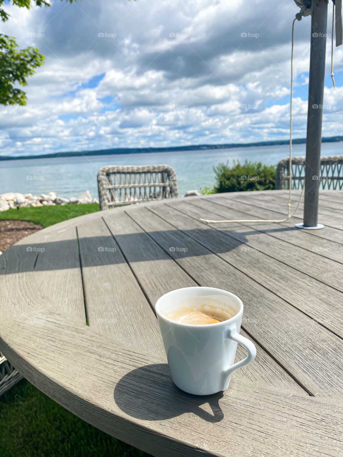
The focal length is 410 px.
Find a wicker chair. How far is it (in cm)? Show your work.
Position in the image: (135, 184)
Endpoints: (98, 187), (175, 180)
Size in pixels = sqrt((175 - 98)**2 + (187 - 180)**2) = 77 px
True size ~ 52.0 cm
Distance = focal length * true size / size in pixels = 410 * 52.0 / 77 = 276.9 cm
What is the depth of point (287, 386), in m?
0.62
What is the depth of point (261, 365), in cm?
66.8
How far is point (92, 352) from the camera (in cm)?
69.9
